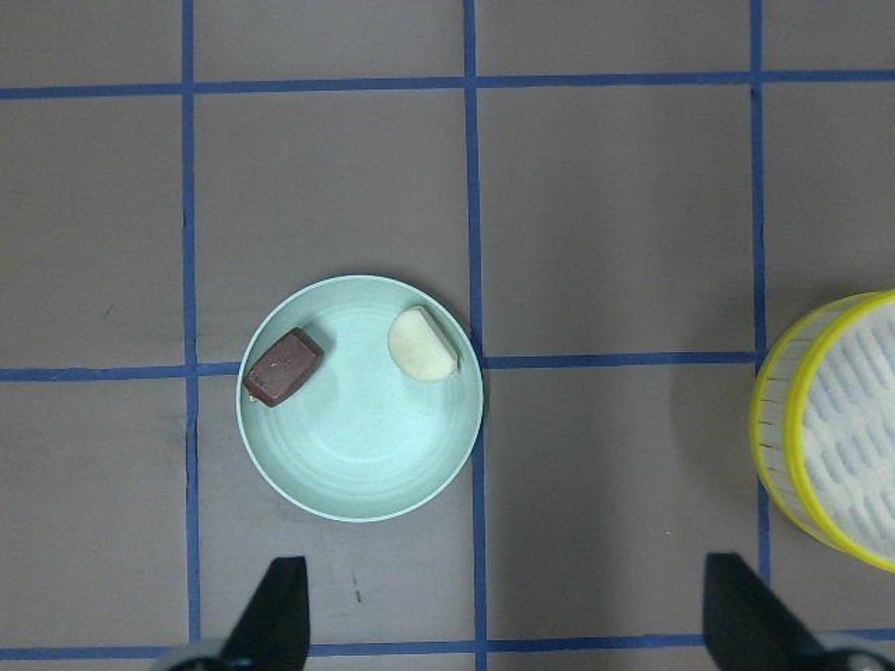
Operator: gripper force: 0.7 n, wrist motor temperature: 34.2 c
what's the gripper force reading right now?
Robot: 0.7 n
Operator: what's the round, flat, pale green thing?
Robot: a plate
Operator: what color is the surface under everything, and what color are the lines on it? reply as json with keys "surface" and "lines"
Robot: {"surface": "grey", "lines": "blue"}
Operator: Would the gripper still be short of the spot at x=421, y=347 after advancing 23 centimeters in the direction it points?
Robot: yes
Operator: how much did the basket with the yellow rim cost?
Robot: can't tell from the photo
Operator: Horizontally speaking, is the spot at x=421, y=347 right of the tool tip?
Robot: no
